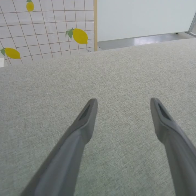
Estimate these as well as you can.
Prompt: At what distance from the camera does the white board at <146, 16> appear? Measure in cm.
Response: About 102.9 cm from the camera.

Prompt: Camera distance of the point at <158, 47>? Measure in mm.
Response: Estimated at 335 mm.

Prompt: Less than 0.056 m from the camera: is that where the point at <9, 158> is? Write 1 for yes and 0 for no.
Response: 0

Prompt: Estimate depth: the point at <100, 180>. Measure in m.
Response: The camera is 0.115 m from the point at <100, 180>.

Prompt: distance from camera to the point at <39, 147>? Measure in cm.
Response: It's about 13.7 cm away.

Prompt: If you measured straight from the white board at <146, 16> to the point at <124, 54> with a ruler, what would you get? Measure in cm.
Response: About 99.8 cm, straight-line.

